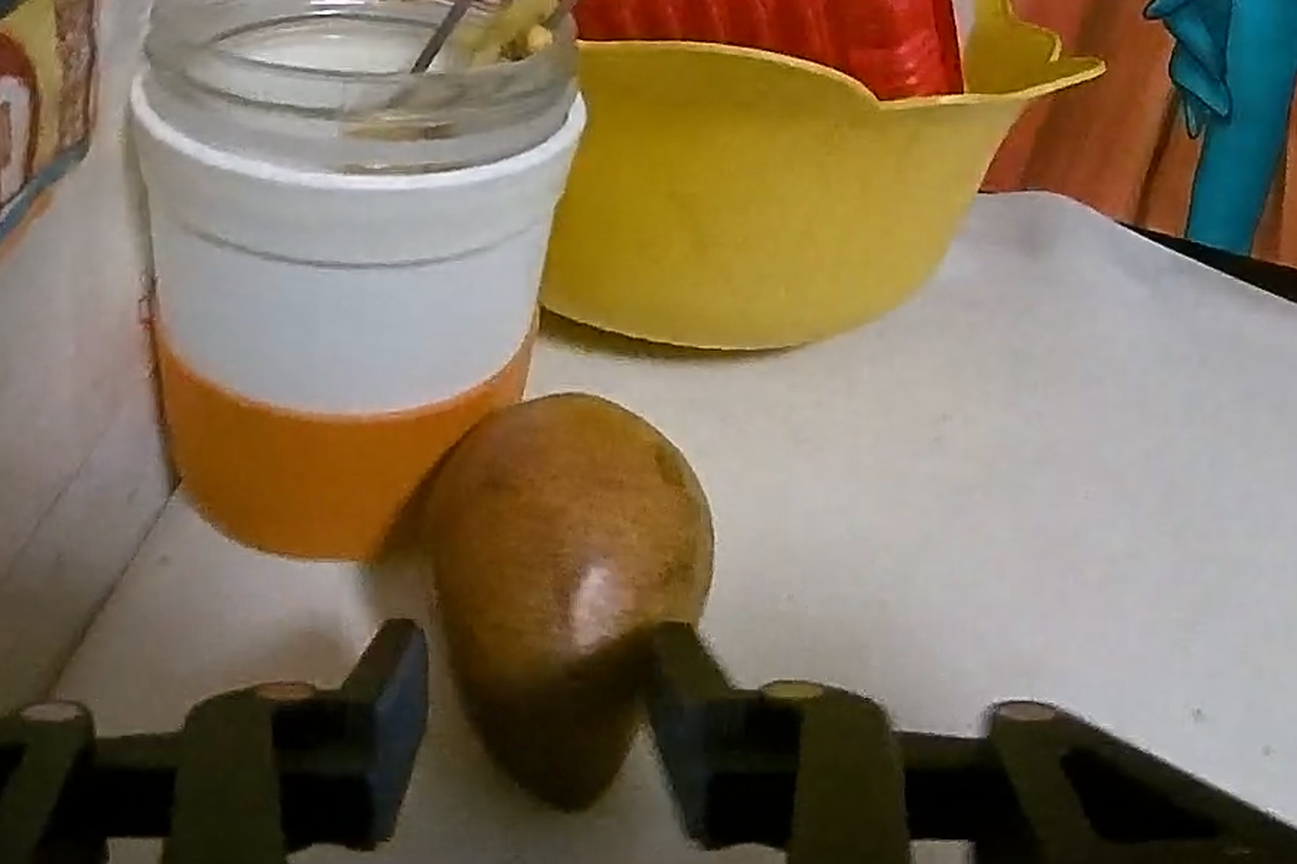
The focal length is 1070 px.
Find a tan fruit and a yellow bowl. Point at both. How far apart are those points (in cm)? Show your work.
Tan fruit: at (569, 534), depth: about 16.3 cm
Yellow bowl: at (745, 202), depth: about 23.8 cm
Gap across the image: about 7.7 cm
Depth gap = 23.8 - 16.3 = 7.5 cm
Total distance = sqrt(gap across the image^2 + depth gap^2) = sqrt(7.7^2 + 7.5^2) = 10.7 cm
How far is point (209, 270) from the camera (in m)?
0.18
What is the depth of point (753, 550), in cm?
23.6
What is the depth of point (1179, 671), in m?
0.21
